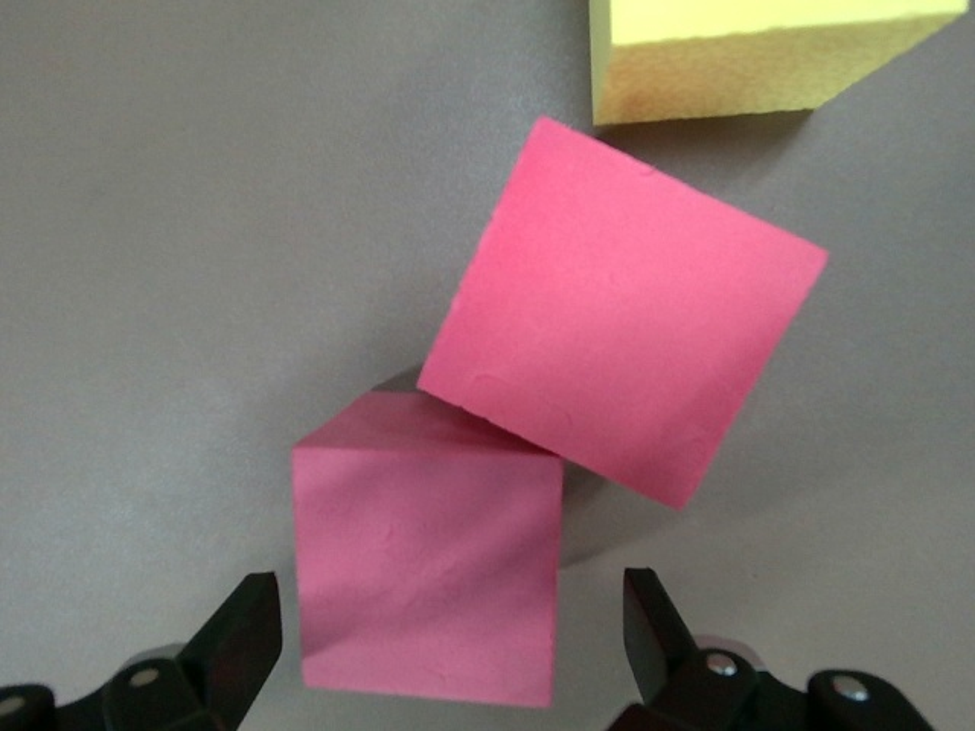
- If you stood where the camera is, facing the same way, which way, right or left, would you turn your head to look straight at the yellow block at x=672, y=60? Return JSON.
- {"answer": "right"}
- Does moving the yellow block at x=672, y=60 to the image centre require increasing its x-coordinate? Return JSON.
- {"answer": "no"}
